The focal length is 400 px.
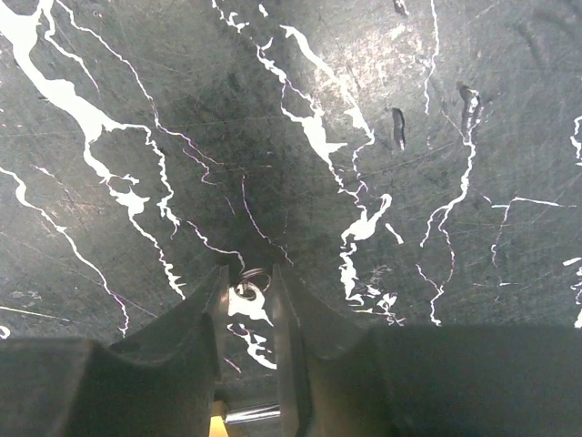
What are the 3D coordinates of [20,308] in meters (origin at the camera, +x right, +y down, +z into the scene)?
(-0.110, 0.036, 0.150)

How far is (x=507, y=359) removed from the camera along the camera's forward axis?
0.114 ft

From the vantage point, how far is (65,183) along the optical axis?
0.12m

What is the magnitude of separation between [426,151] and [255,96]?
5.7 centimetres

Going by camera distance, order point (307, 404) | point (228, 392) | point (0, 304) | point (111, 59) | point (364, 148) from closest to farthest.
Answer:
point (307, 404)
point (111, 59)
point (364, 148)
point (0, 304)
point (228, 392)

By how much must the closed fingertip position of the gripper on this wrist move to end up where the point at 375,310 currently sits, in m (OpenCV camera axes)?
(0.056, 0.020, 0.021)

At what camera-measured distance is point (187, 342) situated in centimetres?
7.4

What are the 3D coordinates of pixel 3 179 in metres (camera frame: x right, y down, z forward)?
(-0.094, -0.013, 0.120)

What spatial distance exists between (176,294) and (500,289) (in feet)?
0.43

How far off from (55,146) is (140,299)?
0.221 feet

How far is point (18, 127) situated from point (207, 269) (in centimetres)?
7.8

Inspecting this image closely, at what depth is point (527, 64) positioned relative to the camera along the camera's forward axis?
119 mm

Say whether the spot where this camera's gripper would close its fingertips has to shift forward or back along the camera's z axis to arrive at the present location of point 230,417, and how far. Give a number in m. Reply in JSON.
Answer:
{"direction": "forward", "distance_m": 0.039}

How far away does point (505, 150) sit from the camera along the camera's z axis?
13.3 cm

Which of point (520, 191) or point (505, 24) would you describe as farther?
point (520, 191)

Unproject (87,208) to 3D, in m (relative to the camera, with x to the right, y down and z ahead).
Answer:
(-0.069, -0.004, 0.129)

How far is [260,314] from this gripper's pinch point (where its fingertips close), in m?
0.03

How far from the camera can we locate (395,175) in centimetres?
13.4

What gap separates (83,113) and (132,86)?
18 mm

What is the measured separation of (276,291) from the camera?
0.396ft

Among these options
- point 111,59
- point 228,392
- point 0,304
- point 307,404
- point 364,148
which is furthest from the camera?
point 228,392

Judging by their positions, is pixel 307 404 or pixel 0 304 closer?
pixel 307 404

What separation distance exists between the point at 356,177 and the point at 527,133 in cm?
5.5

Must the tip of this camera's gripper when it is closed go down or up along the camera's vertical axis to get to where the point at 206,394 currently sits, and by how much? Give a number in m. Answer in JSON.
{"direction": "down", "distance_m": 0.020}

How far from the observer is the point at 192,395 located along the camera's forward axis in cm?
6.4

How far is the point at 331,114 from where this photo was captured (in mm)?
120

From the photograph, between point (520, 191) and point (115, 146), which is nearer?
point (115, 146)
